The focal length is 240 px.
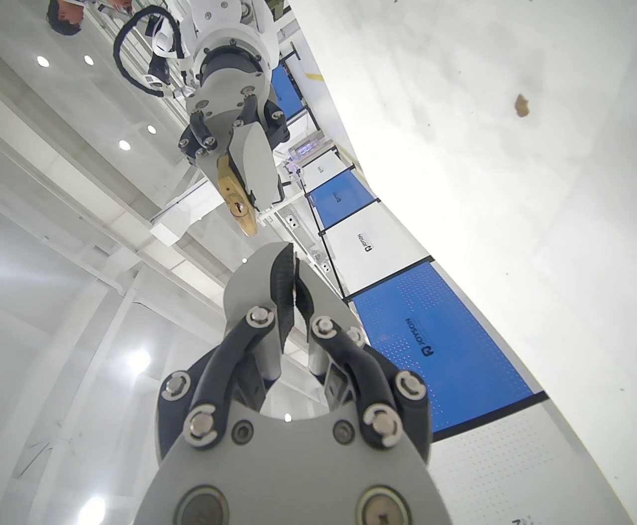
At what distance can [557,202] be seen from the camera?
0.147m

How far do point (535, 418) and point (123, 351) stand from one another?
502.3cm

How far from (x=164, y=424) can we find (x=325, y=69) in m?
0.652

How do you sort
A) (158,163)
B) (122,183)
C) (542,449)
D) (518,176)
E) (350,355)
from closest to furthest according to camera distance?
(350,355), (518,176), (542,449), (122,183), (158,163)

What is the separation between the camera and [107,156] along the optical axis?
14.526 feet

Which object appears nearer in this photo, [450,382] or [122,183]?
[450,382]

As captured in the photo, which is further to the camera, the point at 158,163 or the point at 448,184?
the point at 158,163

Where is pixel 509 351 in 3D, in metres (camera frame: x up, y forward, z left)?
(-0.662, 1.752, -1.608)

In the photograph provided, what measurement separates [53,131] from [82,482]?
5.336 metres

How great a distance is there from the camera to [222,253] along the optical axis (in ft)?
19.807

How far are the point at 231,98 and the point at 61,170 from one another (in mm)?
5263

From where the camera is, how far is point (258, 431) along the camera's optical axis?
0.057 metres

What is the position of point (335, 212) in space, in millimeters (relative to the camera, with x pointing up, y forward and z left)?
(893, 3965, -569)

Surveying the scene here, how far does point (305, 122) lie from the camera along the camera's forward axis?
18.307 feet

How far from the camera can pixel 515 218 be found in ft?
0.648

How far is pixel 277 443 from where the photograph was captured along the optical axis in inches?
2.18

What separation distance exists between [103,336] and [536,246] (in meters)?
4.903

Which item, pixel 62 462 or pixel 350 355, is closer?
pixel 350 355

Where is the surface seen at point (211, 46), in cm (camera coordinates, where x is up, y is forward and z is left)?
(20.3, 20.8, 8.3)

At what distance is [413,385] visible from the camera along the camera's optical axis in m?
0.073

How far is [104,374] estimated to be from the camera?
3427 millimetres

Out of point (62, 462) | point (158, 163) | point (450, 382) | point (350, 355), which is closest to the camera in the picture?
point (350, 355)

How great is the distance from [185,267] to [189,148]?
5315 millimetres
